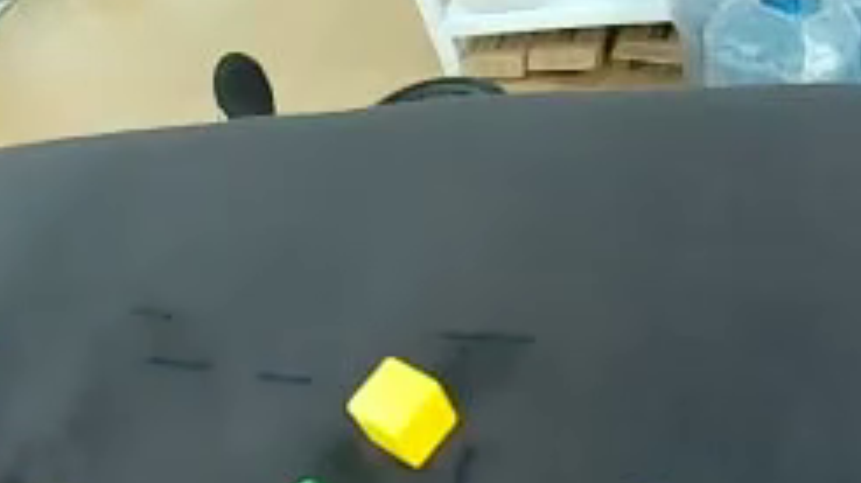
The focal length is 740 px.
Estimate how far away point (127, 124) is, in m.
2.415
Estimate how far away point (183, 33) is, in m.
2.758
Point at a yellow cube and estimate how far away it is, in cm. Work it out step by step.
Position in the image: (404, 411)
Opposite edges: (365, 379), (442, 440)
Apparent size = sqrt((442 - 365)**2 + (440 - 379)**2) = 98 px
True size ~ 4.2 cm
Distance = focal length * true size / apparent size = 740 * 4.2 / 98 = 31.7 cm
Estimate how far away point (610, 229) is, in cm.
36.1
